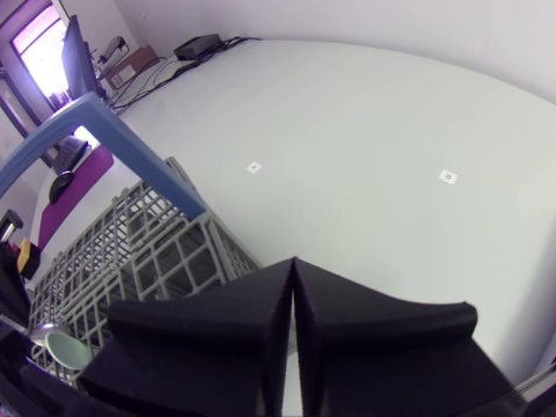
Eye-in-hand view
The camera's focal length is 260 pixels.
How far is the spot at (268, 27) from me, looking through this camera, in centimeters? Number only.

64.4

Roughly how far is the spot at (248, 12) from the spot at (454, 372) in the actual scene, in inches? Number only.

34.9

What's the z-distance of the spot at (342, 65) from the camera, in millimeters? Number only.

432

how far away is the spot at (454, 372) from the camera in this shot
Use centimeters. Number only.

3.2

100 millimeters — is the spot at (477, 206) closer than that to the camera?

Nope

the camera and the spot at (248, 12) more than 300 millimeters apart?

Yep

